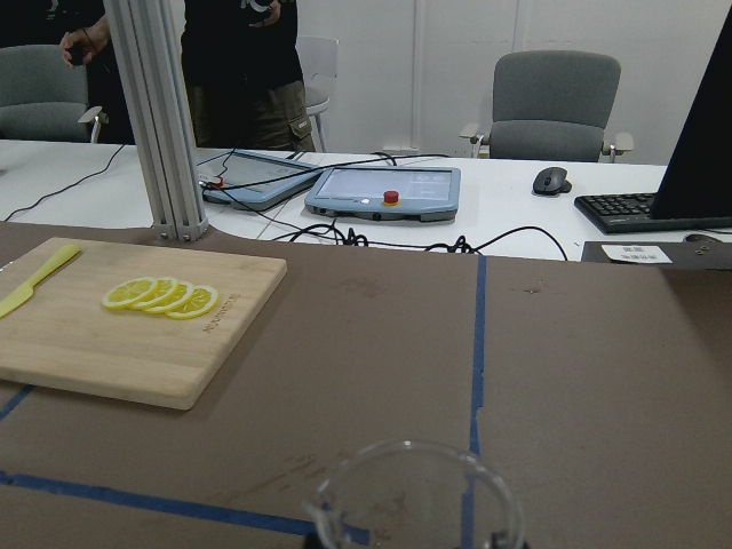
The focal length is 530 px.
[request] How much distance separates the camera from the spot at pixel (488, 464)?
Options: 65.1 cm | 39.3 cm
[reply] 39.3 cm
[request] What depth does the camera see the spot at pixel (339, 439) at?
Options: 41.7 cm | 85.1 cm
[reply] 41.7 cm
[request] Camera distance of the spot at pixel (625, 205)?
Options: 99.8 cm | 62.0 cm
[reply] 99.8 cm
